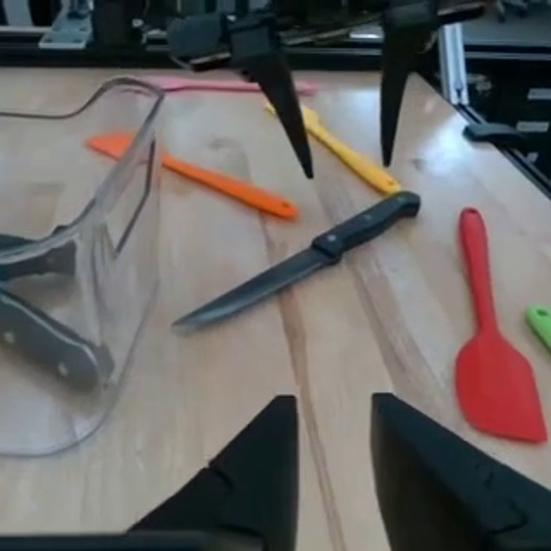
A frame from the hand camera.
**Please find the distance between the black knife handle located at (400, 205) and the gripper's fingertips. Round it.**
12 inches

